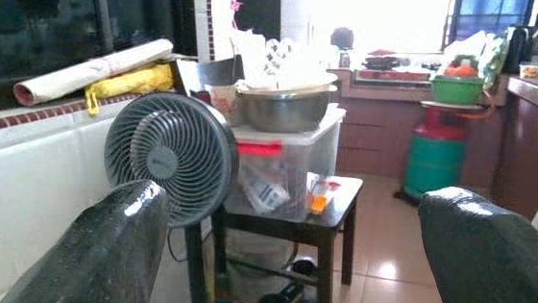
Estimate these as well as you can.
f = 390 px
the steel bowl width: 102 millimetres.
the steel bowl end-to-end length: 230 millimetres.
